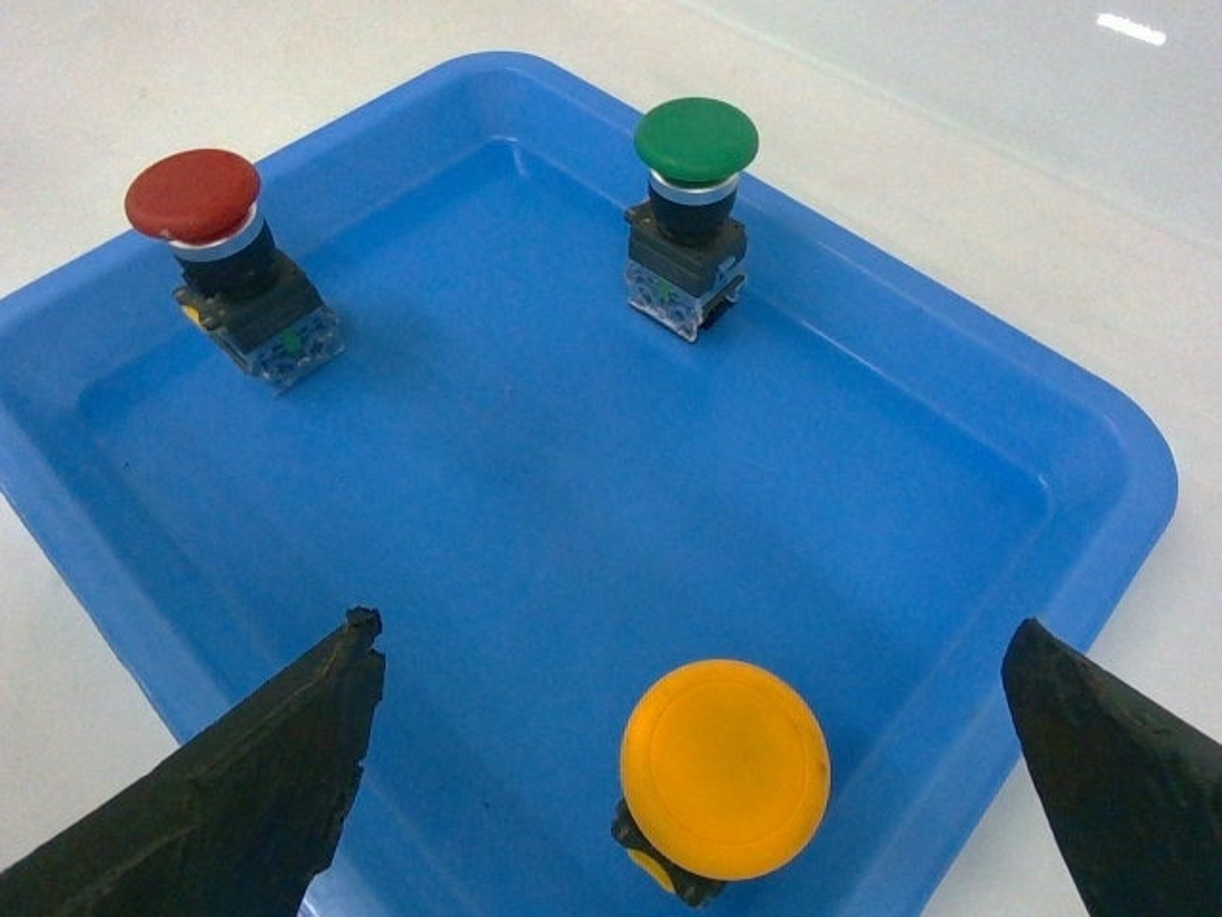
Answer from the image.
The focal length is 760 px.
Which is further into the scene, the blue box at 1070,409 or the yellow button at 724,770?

blue box

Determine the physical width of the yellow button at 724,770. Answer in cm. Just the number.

3.8

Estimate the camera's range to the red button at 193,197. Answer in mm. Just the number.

218

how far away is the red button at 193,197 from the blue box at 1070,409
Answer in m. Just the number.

0.270

